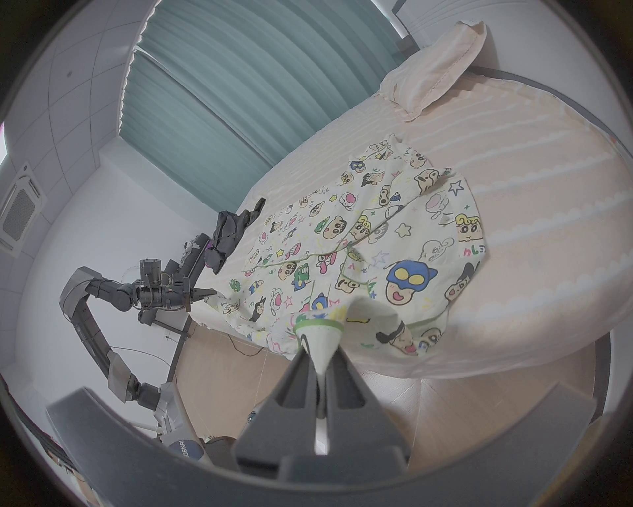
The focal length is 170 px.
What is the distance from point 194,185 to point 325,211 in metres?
2.859

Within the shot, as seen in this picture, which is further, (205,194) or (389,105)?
(205,194)

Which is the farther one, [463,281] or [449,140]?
[449,140]

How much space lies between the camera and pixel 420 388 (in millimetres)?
380

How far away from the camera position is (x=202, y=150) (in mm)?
1731

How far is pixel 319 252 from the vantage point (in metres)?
0.318

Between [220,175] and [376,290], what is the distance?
2.564 m

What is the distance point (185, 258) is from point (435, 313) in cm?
299.1

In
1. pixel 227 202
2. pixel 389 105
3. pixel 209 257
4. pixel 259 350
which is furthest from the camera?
pixel 227 202

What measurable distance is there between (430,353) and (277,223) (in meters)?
0.532

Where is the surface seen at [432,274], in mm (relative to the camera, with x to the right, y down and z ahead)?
(116, 21, 149)

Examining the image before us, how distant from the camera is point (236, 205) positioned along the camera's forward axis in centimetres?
245.7

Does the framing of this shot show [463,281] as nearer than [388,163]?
Yes

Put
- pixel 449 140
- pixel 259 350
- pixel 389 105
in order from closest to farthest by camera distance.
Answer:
pixel 449 140 → pixel 389 105 → pixel 259 350

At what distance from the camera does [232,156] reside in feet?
5.843

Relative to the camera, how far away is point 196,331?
192.4cm

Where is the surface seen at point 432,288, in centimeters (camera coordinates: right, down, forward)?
(11.5, 3.5, 14.7)

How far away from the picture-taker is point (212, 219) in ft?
8.774

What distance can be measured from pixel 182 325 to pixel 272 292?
9.543 ft

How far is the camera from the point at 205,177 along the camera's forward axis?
208.1 cm

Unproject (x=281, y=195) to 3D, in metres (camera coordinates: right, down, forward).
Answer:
(-0.155, -0.261, 0.740)

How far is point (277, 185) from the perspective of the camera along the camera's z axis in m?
0.929

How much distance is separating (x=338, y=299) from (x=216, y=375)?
5.074 ft
